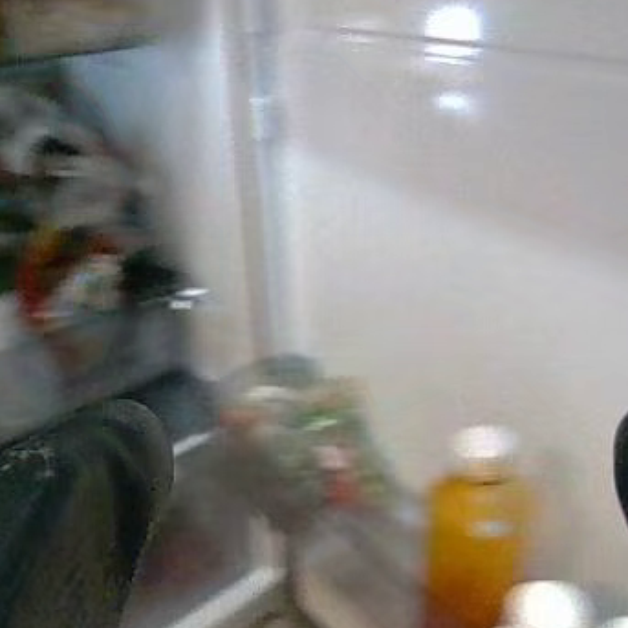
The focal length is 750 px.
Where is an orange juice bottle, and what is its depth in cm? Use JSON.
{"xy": [480, 506], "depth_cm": 39.4}
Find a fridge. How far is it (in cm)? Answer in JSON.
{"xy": [396, 189], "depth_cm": 49.4}
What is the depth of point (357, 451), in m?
0.616
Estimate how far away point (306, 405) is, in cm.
61.8
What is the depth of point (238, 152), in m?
0.625
